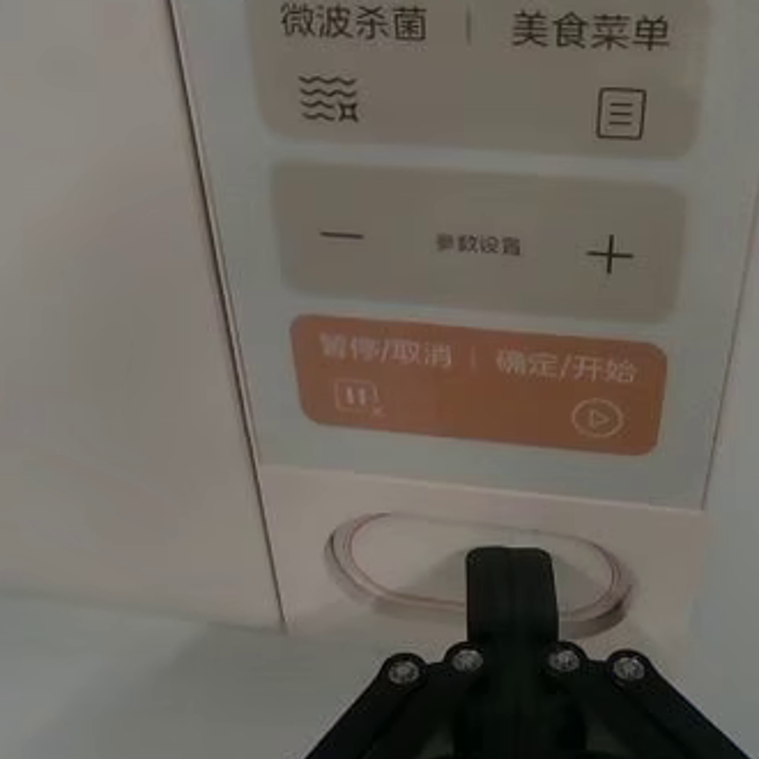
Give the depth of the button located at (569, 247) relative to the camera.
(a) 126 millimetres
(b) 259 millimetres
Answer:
a
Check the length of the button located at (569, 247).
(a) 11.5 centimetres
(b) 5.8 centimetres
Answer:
b
